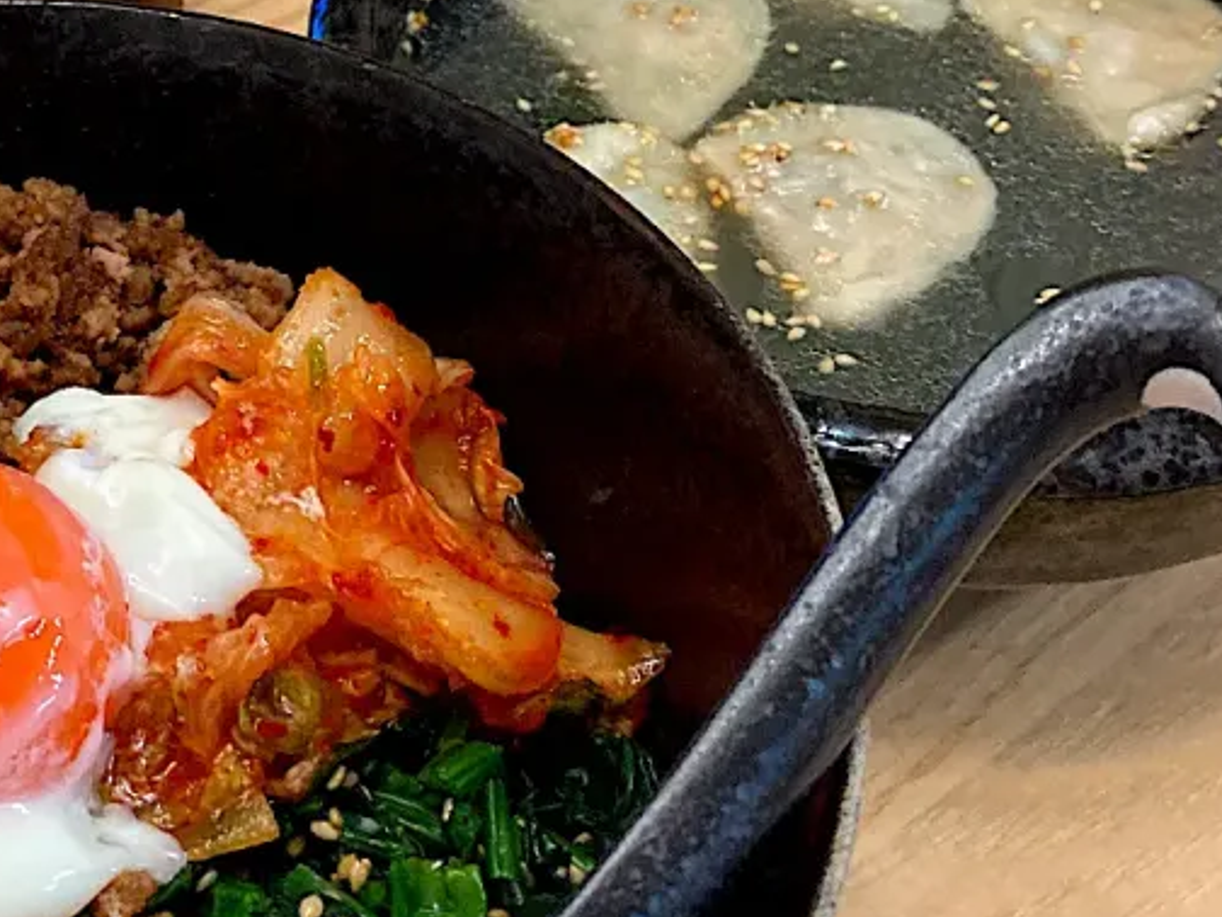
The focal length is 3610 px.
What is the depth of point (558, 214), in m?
0.413
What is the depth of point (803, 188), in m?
0.477
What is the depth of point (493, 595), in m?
0.407
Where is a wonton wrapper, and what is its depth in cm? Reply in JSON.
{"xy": [852, 202], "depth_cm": 47.3}
